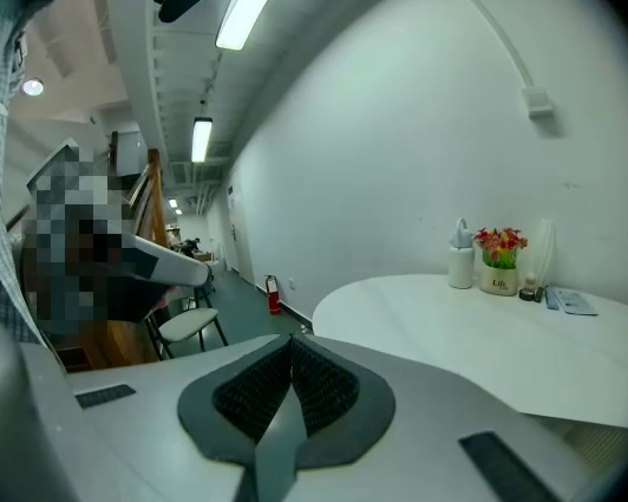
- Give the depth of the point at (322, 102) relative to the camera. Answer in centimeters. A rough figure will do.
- ~96 centimeters
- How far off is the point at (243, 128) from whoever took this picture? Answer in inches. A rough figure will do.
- ~85 inches
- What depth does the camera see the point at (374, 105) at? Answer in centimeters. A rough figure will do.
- ~72 centimeters
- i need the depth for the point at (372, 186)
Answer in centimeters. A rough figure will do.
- ~85 centimeters
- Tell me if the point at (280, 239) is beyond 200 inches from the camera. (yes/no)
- no
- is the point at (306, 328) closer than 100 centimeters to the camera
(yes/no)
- no
